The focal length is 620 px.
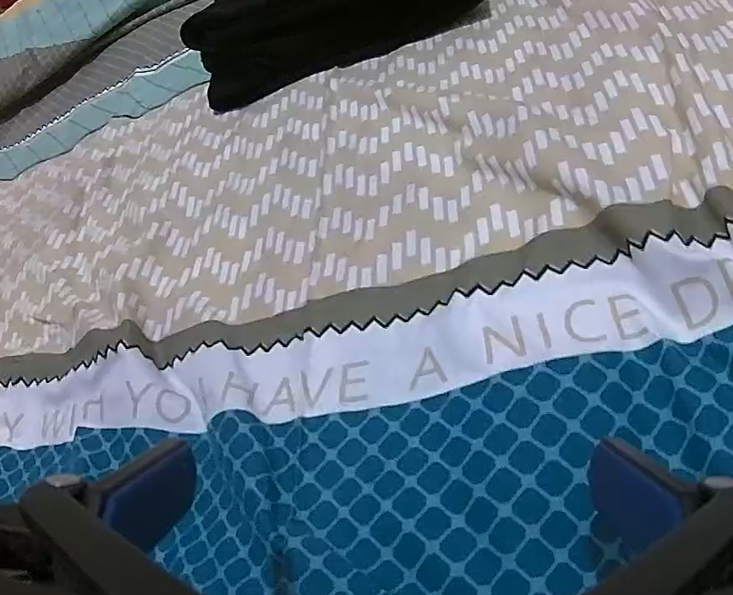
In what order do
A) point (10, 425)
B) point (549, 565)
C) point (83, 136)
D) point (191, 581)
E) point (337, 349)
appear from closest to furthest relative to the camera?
point (549, 565) → point (191, 581) → point (337, 349) → point (10, 425) → point (83, 136)

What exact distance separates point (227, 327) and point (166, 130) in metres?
0.237

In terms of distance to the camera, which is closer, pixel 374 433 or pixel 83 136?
pixel 374 433

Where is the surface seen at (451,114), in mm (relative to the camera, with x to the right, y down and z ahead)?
(43, -94, 315)

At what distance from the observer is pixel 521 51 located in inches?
13.13

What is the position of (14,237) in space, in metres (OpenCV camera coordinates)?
(-0.288, -0.049, 0.462)

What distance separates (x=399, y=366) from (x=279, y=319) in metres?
0.071

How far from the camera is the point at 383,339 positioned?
0.826 ft

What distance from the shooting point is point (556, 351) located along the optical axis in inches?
8.21

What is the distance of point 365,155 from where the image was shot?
336 mm

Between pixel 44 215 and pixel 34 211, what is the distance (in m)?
0.042

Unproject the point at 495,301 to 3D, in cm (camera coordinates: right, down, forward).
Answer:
(4.8, 0.1, 23.4)

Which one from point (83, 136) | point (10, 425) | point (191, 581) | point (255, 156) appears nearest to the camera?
point (191, 581)

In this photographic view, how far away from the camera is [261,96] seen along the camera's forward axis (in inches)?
17.04

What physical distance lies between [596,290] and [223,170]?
260 millimetres

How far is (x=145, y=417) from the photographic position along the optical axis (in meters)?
0.271

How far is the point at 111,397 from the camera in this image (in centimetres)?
28.4

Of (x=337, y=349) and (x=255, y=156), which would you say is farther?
(x=255, y=156)

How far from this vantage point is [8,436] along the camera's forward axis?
12.38 inches

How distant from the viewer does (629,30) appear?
0.961 ft

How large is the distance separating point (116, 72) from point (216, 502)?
523mm

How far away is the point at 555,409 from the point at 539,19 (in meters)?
0.253
